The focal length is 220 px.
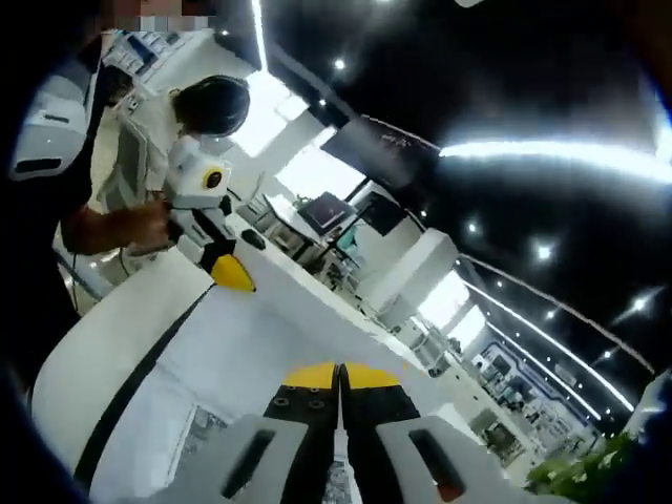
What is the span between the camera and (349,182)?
15.483 feet

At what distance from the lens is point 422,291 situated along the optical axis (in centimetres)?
468.1

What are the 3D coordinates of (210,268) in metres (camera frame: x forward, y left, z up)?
(0.205, 0.135, -0.009)

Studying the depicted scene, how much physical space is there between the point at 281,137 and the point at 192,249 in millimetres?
4837

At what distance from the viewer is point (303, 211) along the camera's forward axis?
124.4 centimetres

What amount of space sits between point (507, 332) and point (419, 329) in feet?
14.146

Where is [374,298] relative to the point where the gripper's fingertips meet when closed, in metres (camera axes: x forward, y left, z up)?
(4.660, -0.754, -0.809)

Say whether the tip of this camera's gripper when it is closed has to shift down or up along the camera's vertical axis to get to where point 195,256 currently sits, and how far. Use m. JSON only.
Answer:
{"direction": "up", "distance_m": 0.058}

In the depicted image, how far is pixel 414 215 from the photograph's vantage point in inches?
198.44

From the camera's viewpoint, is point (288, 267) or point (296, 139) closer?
point (288, 267)

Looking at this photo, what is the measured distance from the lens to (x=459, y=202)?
3.402m

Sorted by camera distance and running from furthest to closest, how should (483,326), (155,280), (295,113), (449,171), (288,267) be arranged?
1. (483,326)
2. (295,113)
3. (449,171)
4. (288,267)
5. (155,280)

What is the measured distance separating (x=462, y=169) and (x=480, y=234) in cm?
143.2

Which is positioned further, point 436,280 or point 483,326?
point 483,326

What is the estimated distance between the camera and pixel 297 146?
4272 mm

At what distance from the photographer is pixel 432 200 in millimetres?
4078

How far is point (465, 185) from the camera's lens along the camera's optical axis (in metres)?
2.937

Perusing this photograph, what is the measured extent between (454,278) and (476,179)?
3.236m

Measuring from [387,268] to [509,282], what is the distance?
2955 millimetres

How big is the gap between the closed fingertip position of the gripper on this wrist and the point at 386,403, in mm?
61

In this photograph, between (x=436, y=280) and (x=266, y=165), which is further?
(x=436, y=280)

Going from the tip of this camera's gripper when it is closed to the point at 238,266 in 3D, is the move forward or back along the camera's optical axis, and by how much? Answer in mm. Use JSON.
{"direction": "forward", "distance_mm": 87}

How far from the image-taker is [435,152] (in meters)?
0.895

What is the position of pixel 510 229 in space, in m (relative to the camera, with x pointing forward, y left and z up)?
(2.705, -2.695, 0.473)

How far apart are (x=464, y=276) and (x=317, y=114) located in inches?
211.11

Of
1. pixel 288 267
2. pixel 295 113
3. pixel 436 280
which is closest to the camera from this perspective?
pixel 288 267

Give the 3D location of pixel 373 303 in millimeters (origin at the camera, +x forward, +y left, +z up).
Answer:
(4707, -732, -966)
